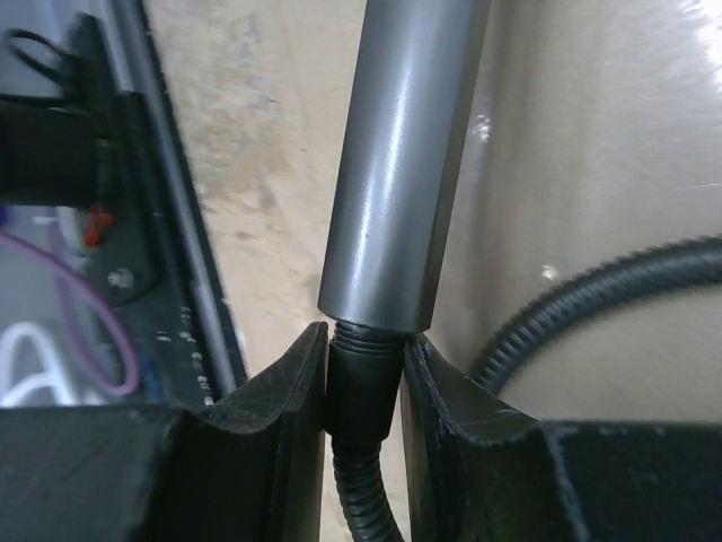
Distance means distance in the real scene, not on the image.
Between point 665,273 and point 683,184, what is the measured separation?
2.7 cm

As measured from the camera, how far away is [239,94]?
0.759 feet

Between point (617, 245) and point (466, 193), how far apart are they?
5.3 cm

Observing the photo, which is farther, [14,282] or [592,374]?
[14,282]

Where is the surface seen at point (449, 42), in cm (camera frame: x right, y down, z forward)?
(2.0, -5.9, 11.1)

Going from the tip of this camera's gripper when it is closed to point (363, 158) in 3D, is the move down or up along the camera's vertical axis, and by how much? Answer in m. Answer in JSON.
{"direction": "up", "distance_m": 0.049}

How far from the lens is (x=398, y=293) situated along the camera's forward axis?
4.68 inches

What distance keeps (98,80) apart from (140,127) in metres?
0.050

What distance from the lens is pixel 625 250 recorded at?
5.30 inches

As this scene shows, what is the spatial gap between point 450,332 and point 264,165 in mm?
127

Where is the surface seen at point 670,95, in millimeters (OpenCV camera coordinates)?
(85, -52, 124)

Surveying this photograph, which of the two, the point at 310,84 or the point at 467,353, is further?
the point at 310,84

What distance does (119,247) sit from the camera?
298 mm

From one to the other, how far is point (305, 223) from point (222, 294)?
8.1cm

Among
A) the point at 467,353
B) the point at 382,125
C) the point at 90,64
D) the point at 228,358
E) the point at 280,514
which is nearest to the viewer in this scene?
the point at 280,514

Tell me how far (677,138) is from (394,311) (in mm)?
94

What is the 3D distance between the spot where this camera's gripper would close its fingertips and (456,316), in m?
0.041

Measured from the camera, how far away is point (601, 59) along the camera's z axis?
0.133 metres

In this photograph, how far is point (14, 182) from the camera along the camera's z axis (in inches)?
9.84

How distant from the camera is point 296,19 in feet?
0.666

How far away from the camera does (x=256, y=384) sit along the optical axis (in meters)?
0.091

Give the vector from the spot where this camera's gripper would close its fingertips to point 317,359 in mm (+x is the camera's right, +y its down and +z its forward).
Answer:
(-12, 3, -37)

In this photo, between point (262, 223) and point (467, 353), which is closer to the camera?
point (467, 353)

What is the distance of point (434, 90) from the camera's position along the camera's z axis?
0.112 m

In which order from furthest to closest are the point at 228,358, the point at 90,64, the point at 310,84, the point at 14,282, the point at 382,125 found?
the point at 14,282 > the point at 90,64 > the point at 228,358 > the point at 310,84 > the point at 382,125

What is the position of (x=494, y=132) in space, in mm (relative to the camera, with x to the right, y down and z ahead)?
(44, -51, 155)

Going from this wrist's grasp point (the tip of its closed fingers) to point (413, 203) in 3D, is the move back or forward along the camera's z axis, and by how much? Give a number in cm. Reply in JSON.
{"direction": "back", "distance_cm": 3.3}
